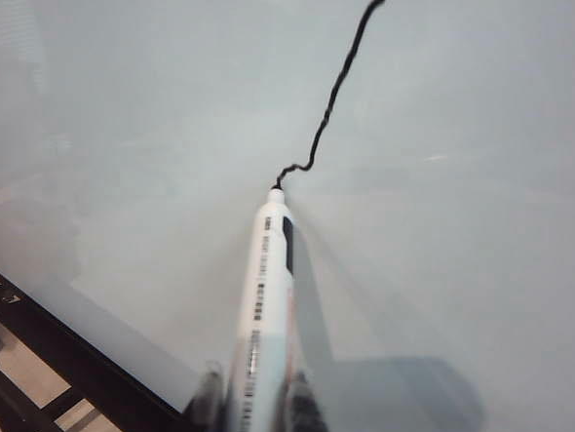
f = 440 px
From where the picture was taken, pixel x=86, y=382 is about 0.425 metres away.
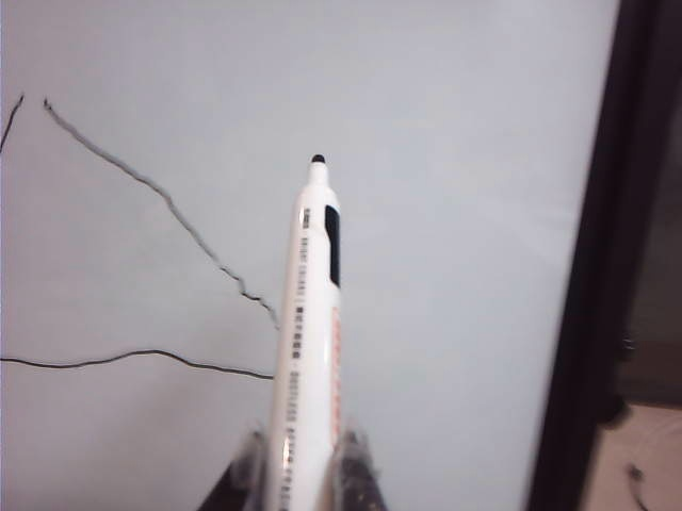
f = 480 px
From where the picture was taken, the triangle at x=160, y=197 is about 0.338 metres away.
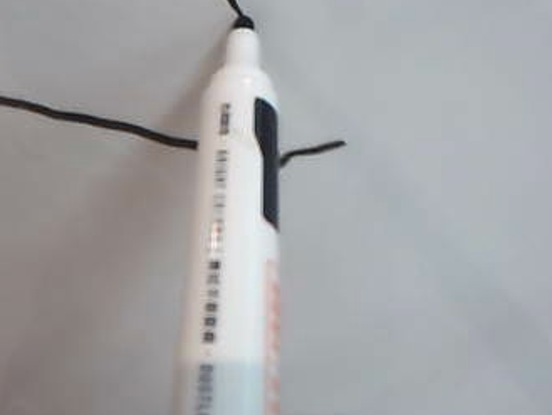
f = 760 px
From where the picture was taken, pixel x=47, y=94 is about 0.189 metres away.
